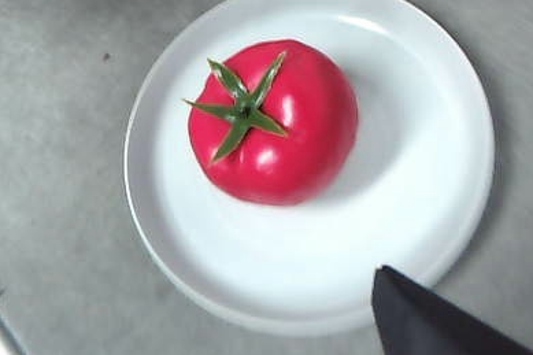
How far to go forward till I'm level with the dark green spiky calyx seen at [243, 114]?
Roughly 17 cm.

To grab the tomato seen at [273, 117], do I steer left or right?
Right!

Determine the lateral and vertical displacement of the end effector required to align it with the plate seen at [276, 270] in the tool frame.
In the end effector's frame, pointing the fingers straight at the plate seen at [276, 270] calls for a shift of 5 cm to the right and 10 cm down.

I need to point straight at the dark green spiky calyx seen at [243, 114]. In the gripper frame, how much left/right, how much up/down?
Move the gripper 3 cm to the right and 2 cm down.

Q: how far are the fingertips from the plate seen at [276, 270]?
It's 20 cm.

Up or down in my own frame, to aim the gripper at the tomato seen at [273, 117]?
To aim directly at the tomato seen at [273, 117], the end effector must shift, in its own frame, down.

